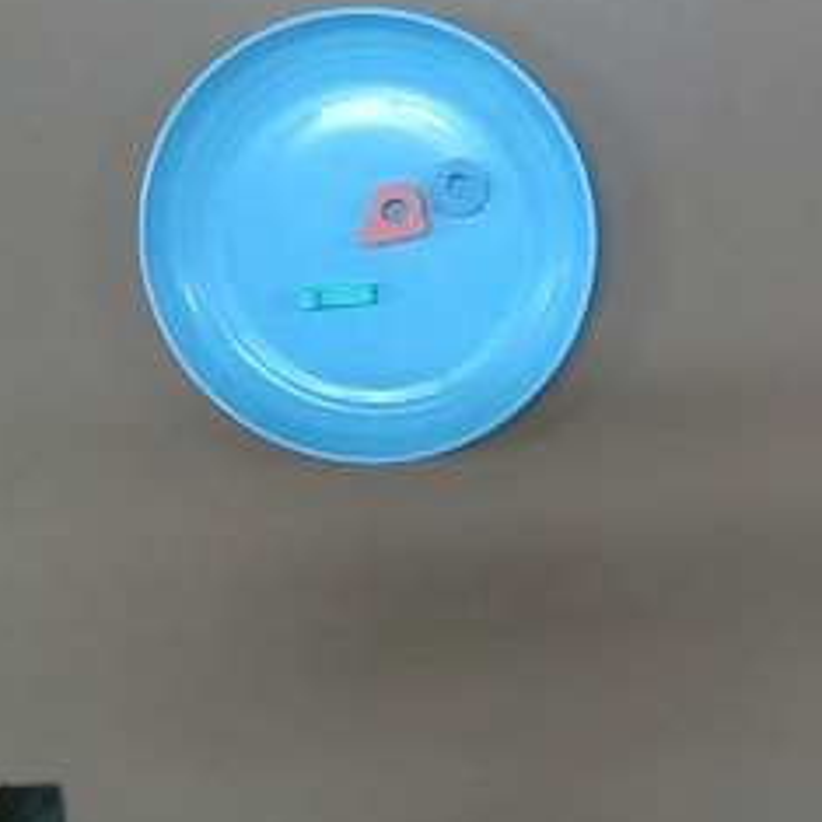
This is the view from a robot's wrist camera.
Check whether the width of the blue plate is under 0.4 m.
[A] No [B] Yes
[B] Yes
